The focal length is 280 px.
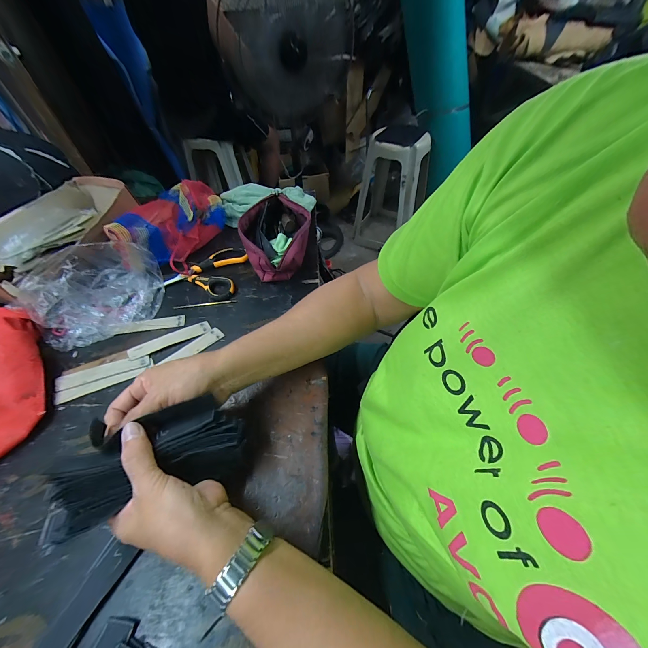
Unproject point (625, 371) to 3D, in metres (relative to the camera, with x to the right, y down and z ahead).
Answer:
(0.147, 0.023, 0.137)

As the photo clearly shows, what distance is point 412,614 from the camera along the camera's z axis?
12.21 inches

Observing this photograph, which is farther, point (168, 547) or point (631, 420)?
point (168, 547)

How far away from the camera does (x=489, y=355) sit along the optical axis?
0.198m

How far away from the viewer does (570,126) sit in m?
0.159

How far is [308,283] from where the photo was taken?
0.503 m

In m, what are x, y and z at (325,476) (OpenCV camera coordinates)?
(0.002, 0.162, 0.299)

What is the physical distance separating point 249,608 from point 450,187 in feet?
1.144

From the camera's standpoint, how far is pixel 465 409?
0.703ft

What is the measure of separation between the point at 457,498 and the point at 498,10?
74.13 inches

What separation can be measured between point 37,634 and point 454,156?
6.063 ft

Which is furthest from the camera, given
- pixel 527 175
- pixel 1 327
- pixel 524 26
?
pixel 524 26

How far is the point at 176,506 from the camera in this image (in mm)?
216

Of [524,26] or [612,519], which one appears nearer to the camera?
[612,519]

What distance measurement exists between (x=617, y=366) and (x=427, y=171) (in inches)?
57.60

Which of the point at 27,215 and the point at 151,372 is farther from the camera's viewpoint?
the point at 27,215

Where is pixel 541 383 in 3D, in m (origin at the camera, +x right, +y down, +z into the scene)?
(0.134, 0.037, 0.173)

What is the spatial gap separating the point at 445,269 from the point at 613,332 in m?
0.126

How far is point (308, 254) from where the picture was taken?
52.2 centimetres

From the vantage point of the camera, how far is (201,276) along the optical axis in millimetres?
511

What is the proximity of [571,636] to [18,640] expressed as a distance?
0.422 meters

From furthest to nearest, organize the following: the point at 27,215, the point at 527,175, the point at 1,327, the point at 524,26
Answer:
the point at 524,26 > the point at 27,215 > the point at 1,327 > the point at 527,175

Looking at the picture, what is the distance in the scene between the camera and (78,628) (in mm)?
245
